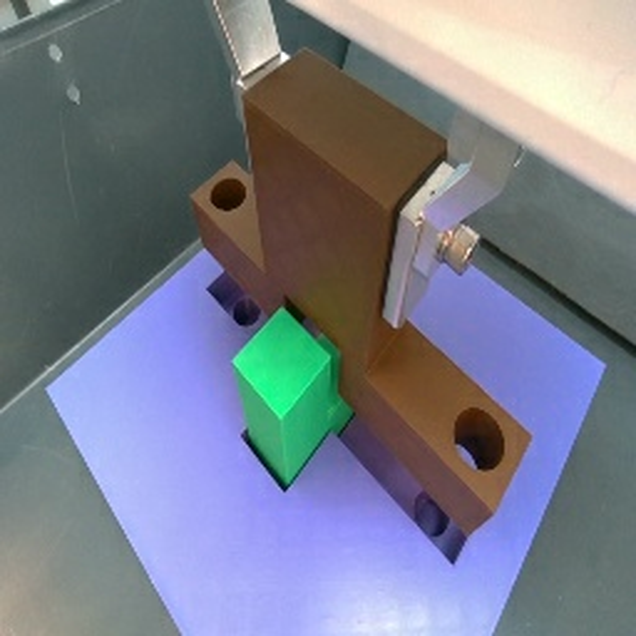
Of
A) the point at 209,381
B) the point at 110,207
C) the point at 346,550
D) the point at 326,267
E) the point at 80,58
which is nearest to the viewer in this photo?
the point at 326,267

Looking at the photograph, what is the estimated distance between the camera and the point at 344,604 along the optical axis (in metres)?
0.17

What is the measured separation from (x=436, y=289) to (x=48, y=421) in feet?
0.89

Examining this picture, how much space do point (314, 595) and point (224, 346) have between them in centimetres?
11.2

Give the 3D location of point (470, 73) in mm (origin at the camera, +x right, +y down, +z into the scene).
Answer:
(29, -33, 70)

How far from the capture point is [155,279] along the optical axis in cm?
32.5

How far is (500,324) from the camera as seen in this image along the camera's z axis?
0.24 metres

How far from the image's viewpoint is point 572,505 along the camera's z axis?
9.47 inches

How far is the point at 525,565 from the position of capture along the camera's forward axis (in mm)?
225

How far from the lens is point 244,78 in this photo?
0.13 m

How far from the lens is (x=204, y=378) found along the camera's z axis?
0.22 m

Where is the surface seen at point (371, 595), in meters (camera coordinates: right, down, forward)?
(0.027, 0.092, 0.170)

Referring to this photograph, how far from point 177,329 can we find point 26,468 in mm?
126

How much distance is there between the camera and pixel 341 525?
0.18 m

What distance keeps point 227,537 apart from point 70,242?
7.84 inches

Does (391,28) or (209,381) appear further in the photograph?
(209,381)

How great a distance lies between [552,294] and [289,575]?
273mm

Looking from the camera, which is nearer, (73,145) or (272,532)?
(272,532)

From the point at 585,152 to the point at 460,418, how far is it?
10.8 centimetres

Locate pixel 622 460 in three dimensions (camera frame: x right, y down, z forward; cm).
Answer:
(20.6, 7.1, 25.4)

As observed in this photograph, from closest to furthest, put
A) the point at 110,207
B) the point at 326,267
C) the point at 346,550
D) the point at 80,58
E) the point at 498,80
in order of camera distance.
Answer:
the point at 498,80 < the point at 326,267 < the point at 346,550 < the point at 80,58 < the point at 110,207

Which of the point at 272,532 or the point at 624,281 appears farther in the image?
the point at 624,281

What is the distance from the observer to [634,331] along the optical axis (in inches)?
11.23
